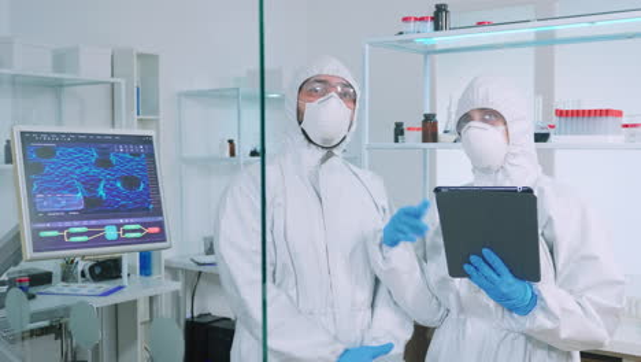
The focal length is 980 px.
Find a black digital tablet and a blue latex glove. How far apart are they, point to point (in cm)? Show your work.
Black digital tablet: pixel (489, 228), depth ≈ 238.1 cm
Blue latex glove: pixel (501, 283), depth ≈ 238.3 cm
Gap in the image plane ≈ 13.6 cm
Depth gap = 238.3 - 238.1 = 0.2 cm
Distance = √(gap in the image plane² + depth gap²) = √(13.6² + 0.2²) = 13.6 cm
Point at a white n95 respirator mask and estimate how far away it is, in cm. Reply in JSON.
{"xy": [326, 121], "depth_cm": 250.5}
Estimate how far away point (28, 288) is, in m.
1.54
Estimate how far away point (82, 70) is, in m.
1.59
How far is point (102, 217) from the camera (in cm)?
146.5
